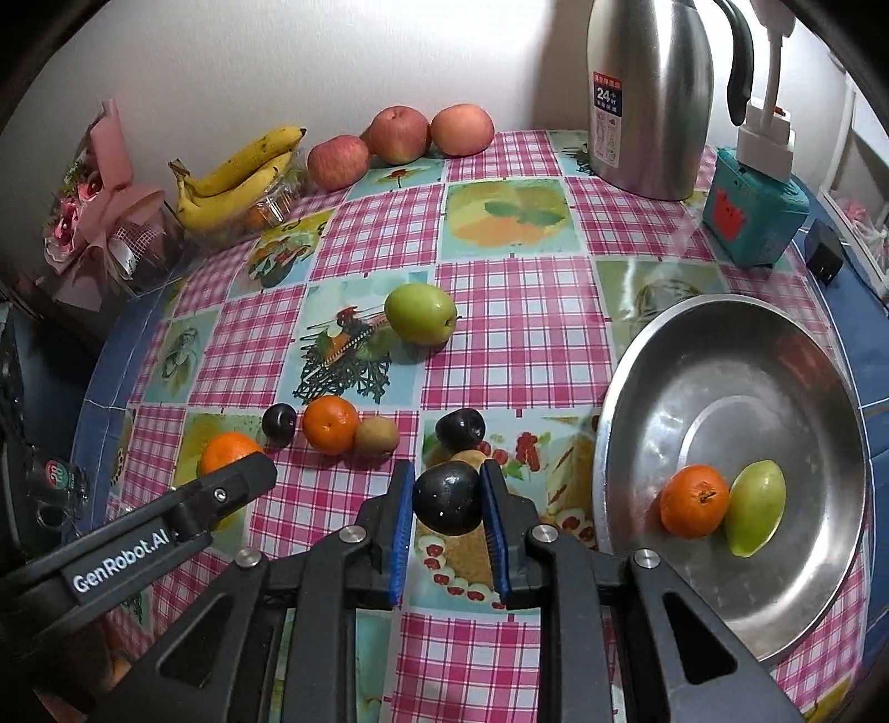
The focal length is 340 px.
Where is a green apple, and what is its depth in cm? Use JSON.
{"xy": [421, 312], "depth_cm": 20.2}
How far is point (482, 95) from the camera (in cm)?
30.6
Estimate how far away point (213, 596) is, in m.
0.049
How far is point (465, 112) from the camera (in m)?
0.287
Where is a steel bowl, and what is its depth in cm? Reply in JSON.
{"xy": [720, 382], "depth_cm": 16.9}
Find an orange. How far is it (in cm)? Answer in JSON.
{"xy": [695, 493], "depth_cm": 12.4}
